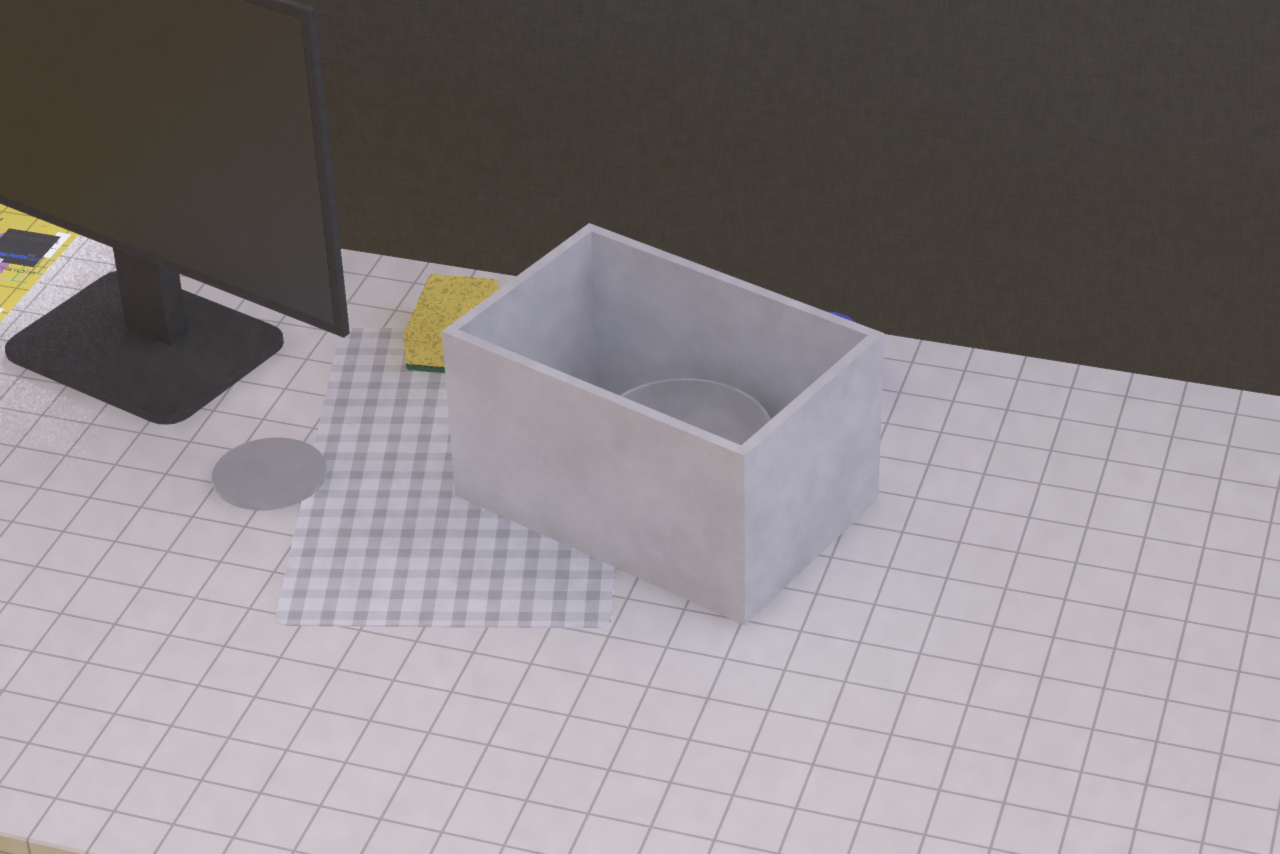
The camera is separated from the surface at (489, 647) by 2.16 meters.
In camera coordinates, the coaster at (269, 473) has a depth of 2.34 meters.
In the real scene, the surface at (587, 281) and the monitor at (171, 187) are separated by 0.37 meters, point to point.
